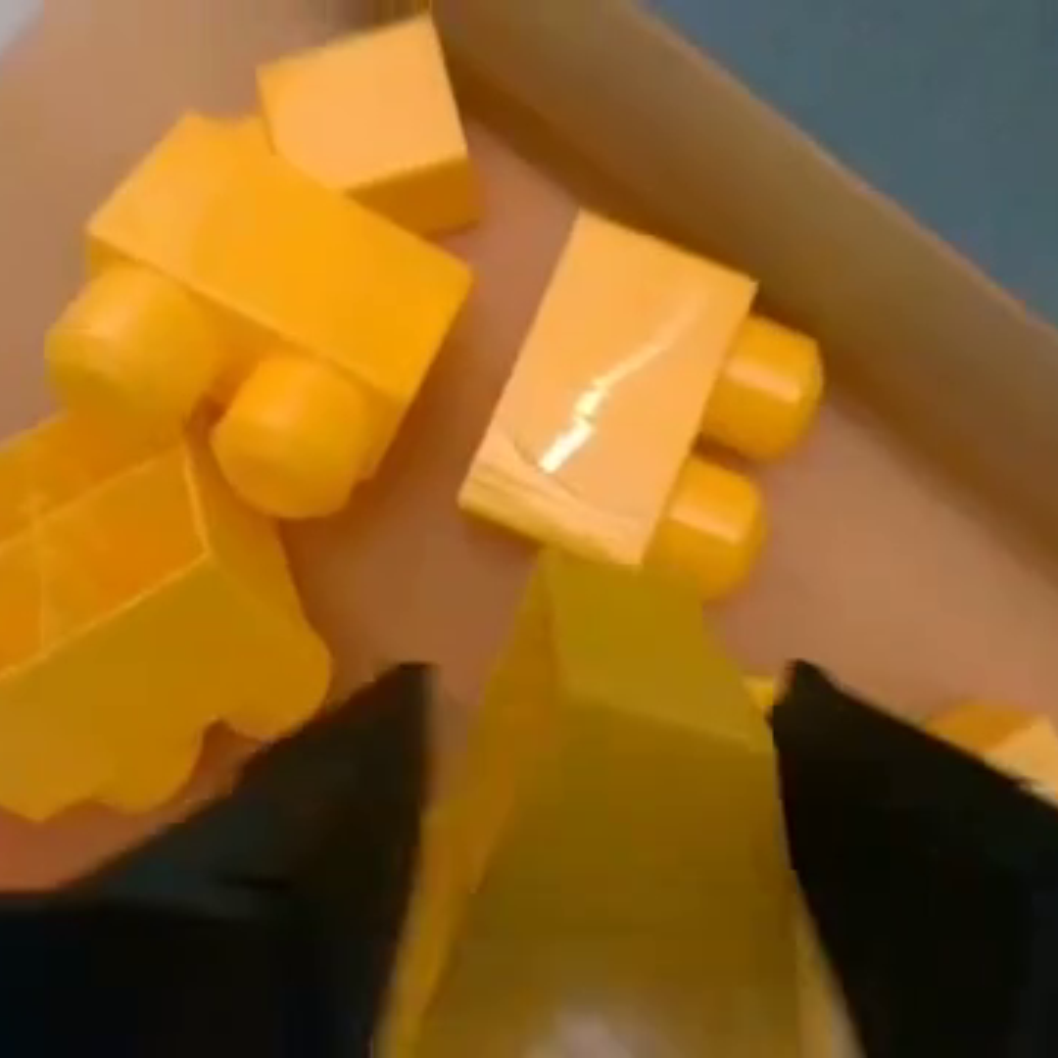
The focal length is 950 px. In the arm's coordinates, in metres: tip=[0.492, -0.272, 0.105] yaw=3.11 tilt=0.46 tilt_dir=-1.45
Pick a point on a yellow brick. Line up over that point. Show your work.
Yellow brick: pixel (354, 98)
Spot straight below the gripper: (606, 694)
Error right in the image ~ -0.052 m
Error up in the image ~ 0.119 m
Image right, in the arm's axes = (cos(yaw), sin(yaw)) = (cos(3.11), sin(3.11)) = (-1.000, 0.032)
Image up, in the arm's axes = (-sin(yaw), cos(yaw)) = (-0.032, -1.000)
Move = error right * image right + error up * image up = -0.052 * (-1.000, 0.032) + 0.119 * (-0.032, -1.000) = (0.048, -0.121) m
New position = tip + move = (0.492, -0.272) + (0.048, -0.121) = (0.540, -0.393) m
Length of the move = sqrt(0.048**2 + (-0.121)**2) = 0.130 m
Already lined up (within 0.02 m)? 0.130 >= 0.02, so no
